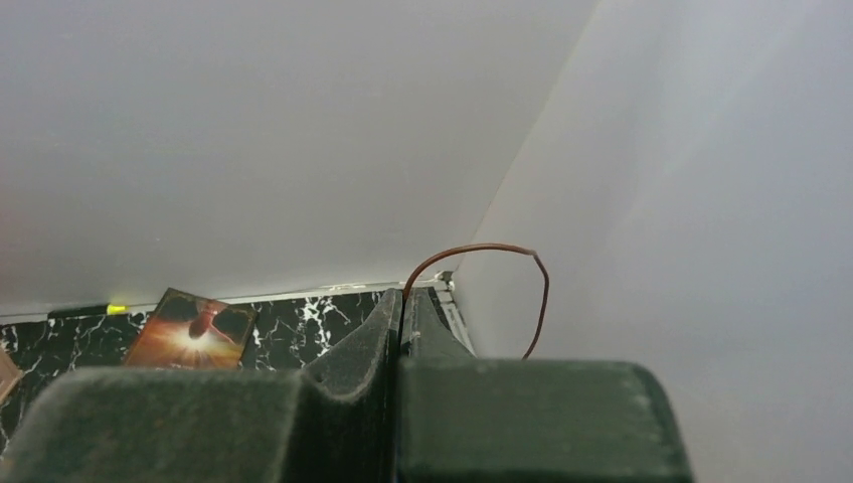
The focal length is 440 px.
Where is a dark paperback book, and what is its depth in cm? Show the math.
Pixel: (196, 331)
Edges: (144, 325), (243, 351)
Span in pixels = √((243 − 144)² + (351 − 325)²) = 102 px
True span ≈ 14.6 cm
Distance from the camera = focal length × true span ÷ span in pixels = 440 × 14.6 ÷ 102 = 63.0 cm
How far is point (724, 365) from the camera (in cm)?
41.0
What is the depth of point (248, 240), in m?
0.682
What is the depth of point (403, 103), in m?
0.589
